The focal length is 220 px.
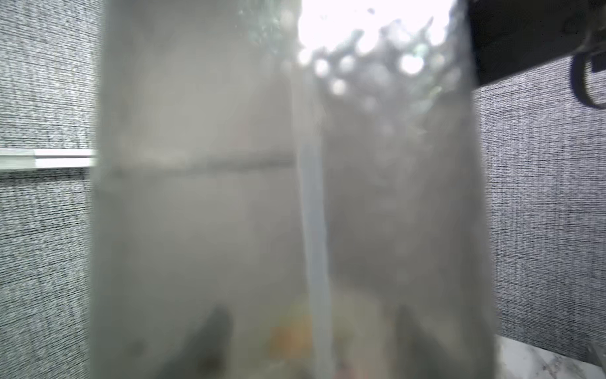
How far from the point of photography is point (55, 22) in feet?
1.253

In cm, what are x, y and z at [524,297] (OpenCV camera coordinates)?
(53.9, 24.7, 51.9)

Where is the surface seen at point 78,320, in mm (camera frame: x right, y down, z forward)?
(-406, 221, 407)

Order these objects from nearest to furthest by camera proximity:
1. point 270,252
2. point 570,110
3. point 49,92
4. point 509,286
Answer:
1. point 270,252
2. point 49,92
3. point 570,110
4. point 509,286

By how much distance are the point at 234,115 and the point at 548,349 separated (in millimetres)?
826

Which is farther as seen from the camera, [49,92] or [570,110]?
[570,110]

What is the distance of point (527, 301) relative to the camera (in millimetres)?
517

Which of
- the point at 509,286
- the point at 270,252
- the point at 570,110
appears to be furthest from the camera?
the point at 509,286

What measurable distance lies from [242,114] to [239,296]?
0.054 metres

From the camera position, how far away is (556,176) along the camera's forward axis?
18.55 inches

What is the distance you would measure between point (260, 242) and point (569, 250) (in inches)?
28.67

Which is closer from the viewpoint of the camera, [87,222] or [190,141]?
[190,141]

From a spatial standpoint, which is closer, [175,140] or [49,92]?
[175,140]

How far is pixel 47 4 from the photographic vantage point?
0.377 metres

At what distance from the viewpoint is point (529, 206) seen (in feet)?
1.650

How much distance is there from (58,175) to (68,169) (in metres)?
0.015

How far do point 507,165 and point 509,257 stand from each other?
0.213 metres

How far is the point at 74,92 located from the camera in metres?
0.396

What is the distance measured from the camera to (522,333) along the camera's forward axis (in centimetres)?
52.7

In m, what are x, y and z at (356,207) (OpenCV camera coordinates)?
(0.016, 0.005, 0.065)

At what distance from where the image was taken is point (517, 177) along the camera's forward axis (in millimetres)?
512

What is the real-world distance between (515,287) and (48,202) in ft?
3.229

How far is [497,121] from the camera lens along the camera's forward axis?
1.731 feet
